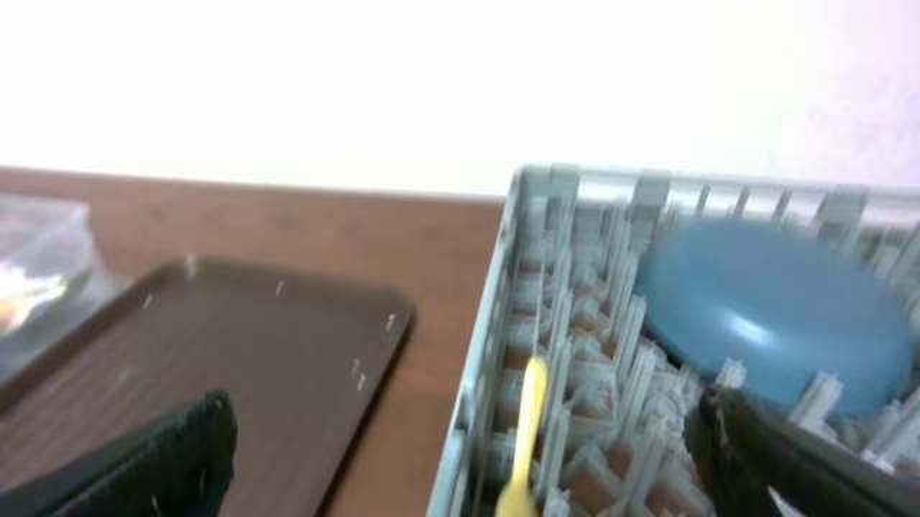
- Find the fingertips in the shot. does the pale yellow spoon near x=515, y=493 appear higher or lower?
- Lower.
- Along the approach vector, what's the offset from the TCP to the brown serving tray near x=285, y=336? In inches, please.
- Around 12 in.
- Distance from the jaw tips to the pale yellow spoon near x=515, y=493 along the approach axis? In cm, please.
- Around 13 cm.
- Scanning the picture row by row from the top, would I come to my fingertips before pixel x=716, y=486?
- Yes.
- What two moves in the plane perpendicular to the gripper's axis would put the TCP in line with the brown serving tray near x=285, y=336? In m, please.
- Left by 0.16 m, then down by 0.18 m.
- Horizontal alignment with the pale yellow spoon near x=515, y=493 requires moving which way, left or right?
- Right.
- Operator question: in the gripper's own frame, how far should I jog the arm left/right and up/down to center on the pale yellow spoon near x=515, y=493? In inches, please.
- Right by 1 in, then down by 7 in.
